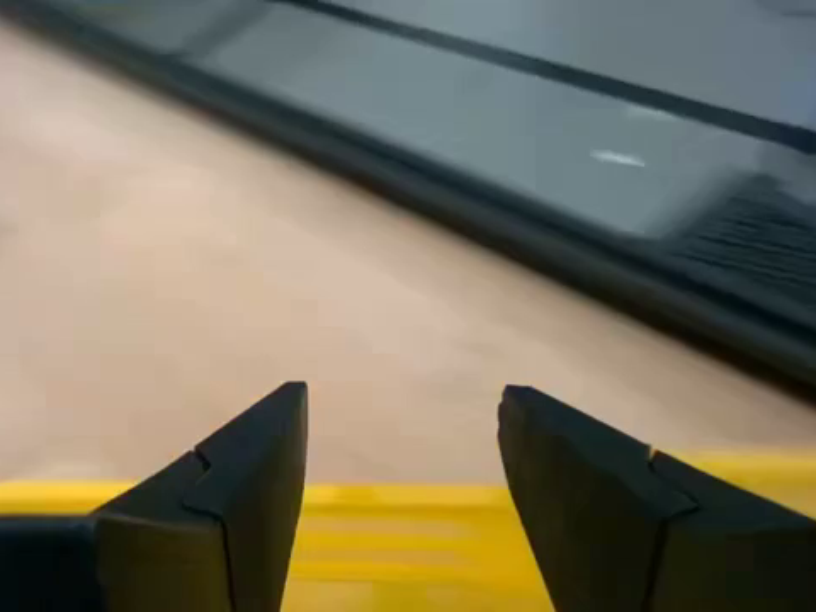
Q: Q: in the gripper's own frame, how should the end effector translate to align with the tray @ (362,509)? Answer in a sentence.
A: Move 0.7 cm to the left and 3.4 cm down.
Q: How far does the arm still need to advance before the fingertips are even with the tray @ (362,509)? Tell me briefly.
A: Around 1.0 cm to go.
